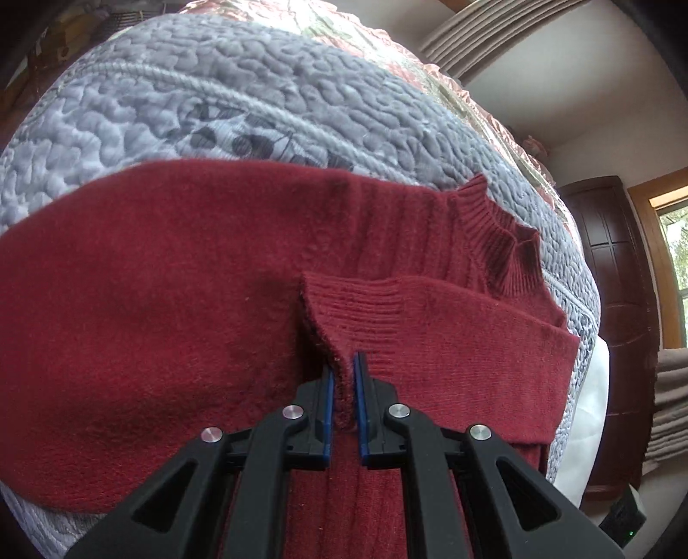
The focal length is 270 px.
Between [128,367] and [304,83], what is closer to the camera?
[128,367]

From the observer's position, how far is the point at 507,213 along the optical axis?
0.240m

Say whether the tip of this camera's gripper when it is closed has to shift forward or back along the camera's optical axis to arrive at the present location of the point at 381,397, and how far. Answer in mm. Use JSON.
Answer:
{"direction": "back", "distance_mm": 35}

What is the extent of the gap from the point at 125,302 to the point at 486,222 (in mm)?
282

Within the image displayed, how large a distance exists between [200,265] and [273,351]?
2.23 inches

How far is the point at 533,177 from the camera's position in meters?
0.917

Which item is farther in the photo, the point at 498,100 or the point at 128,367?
the point at 498,100

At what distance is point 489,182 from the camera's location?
0.244 metres

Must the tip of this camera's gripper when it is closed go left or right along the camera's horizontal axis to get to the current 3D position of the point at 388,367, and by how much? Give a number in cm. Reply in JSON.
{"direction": "right", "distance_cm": 2.8}

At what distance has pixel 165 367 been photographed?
0.097m

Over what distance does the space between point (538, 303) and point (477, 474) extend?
29.2 centimetres

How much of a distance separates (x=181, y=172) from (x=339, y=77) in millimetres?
167

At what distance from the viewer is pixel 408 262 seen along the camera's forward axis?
18.2cm

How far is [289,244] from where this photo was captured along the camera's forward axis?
14.4 centimetres

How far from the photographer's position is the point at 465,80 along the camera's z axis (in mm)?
1047

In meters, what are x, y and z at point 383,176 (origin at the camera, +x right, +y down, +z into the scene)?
(0.031, -0.091, 0.190)

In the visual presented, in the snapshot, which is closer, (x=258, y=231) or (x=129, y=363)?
(x=129, y=363)

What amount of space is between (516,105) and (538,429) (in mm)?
1892

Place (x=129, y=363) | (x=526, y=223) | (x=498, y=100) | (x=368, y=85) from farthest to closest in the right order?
(x=498, y=100)
(x=526, y=223)
(x=368, y=85)
(x=129, y=363)

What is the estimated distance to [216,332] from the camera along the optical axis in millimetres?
114

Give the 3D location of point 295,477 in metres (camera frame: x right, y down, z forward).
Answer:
(-0.027, 0.101, 0.117)

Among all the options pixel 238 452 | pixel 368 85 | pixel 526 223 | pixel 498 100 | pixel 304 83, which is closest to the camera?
pixel 238 452

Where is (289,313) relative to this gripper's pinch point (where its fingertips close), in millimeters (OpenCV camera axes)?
(-28, -24, 5)

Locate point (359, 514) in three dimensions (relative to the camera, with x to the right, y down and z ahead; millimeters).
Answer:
(10, 146, 129)

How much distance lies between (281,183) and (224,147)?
4.6cm

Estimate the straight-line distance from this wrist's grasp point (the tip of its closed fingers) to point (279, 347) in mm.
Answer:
33

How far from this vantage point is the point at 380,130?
19.2cm
